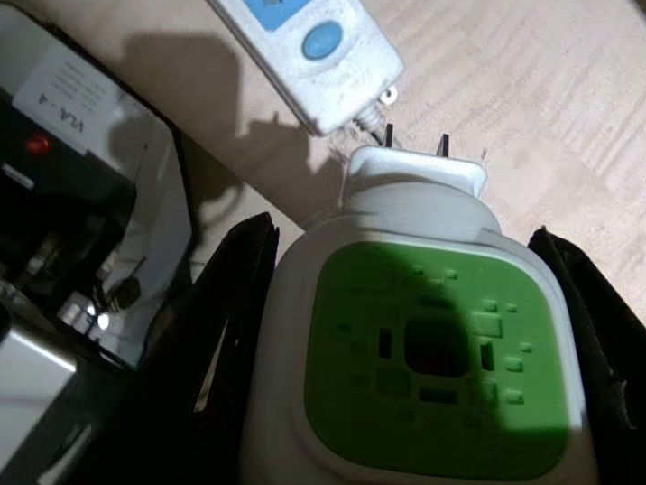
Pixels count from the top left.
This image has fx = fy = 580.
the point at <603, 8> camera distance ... 0.293 m
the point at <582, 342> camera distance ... 0.094 m
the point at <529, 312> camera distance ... 0.089 m
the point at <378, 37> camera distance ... 0.257 m
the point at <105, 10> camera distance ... 0.274 m
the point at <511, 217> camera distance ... 0.311 m
